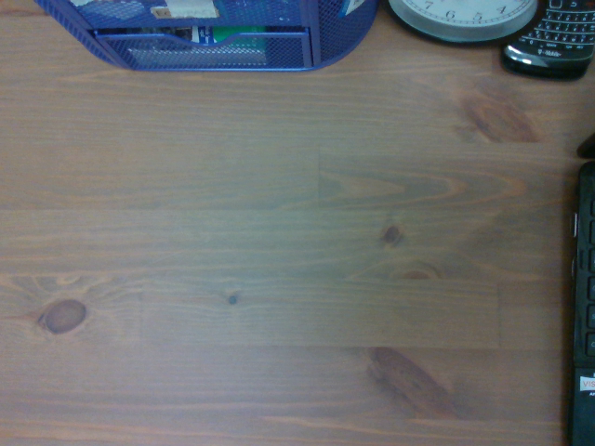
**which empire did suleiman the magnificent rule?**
he ruled the ottoman empire.

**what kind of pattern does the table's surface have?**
wood grain with dark knots

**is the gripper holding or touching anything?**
no gripper is visible in the photo, and nothing is seen being held.

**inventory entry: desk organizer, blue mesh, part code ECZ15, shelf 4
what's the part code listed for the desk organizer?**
ECZ15

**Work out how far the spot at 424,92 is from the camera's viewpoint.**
33.3 cm.

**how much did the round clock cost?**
can't tell from the photo

